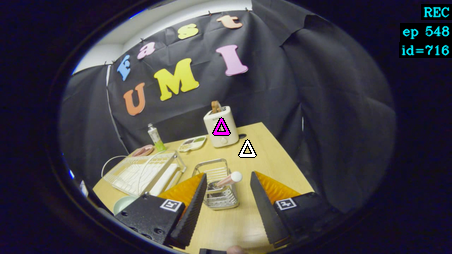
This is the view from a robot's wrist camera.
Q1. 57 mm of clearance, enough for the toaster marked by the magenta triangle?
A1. No

